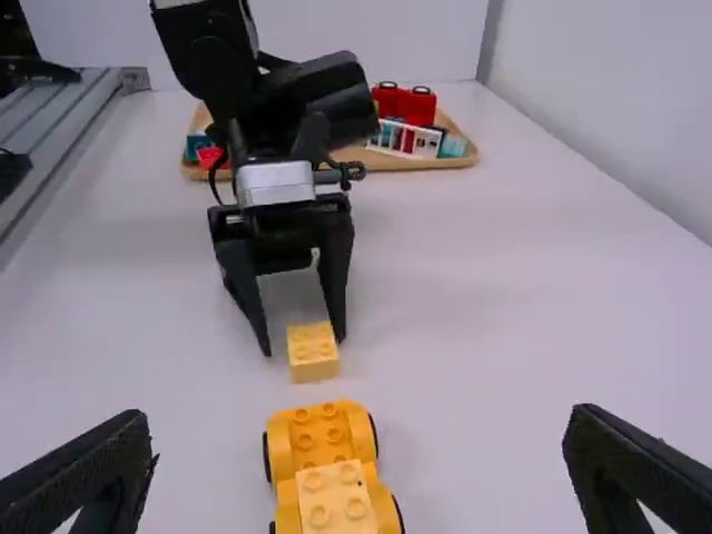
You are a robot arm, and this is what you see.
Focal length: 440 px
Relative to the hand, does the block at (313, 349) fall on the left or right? left
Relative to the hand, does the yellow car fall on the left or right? left
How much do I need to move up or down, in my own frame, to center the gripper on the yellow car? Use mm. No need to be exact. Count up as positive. -114
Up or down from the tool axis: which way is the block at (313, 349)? down
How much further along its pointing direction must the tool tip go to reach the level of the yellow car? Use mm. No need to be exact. 97
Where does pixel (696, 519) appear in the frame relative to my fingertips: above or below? below
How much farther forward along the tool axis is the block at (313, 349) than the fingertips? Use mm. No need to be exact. 168
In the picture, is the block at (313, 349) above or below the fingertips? above
